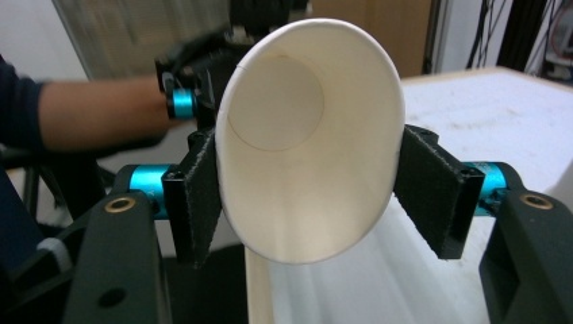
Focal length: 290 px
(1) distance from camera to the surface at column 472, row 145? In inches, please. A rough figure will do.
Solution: Roughly 14 inches from the viewpoint.
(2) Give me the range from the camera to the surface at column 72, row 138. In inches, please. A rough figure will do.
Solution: About 14 inches from the camera.
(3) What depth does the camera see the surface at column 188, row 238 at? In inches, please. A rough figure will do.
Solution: The depth is 3 inches.
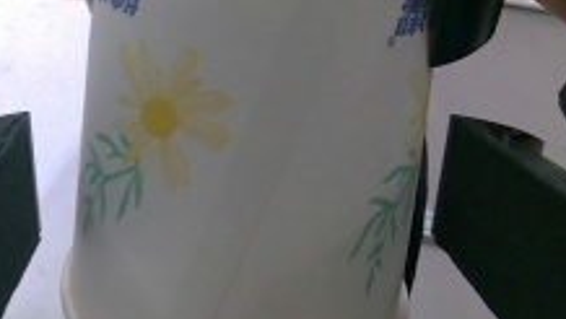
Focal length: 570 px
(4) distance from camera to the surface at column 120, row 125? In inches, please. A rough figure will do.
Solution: Roughly 3 inches from the viewpoint.
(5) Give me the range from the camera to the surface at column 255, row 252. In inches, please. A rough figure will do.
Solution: About 3 inches from the camera.
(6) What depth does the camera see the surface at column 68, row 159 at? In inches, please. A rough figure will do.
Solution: The depth is 11 inches.
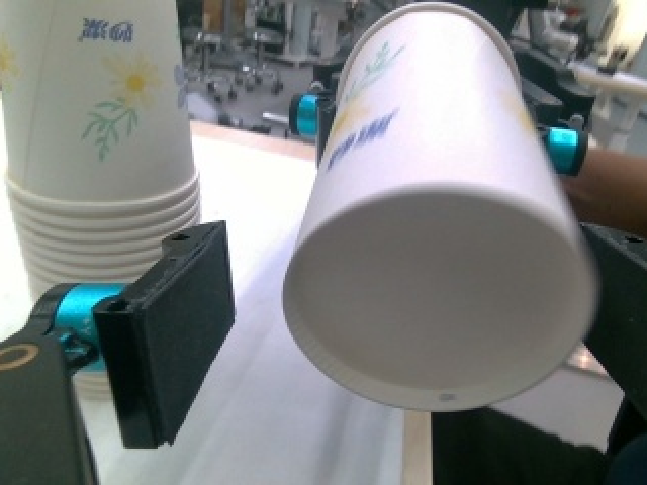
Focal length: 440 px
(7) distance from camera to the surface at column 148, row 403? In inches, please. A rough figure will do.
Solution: Roughly 3 inches from the viewpoint.
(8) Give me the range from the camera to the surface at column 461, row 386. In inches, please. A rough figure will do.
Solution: About 4 inches from the camera.
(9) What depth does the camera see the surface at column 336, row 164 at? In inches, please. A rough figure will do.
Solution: The depth is 3 inches.
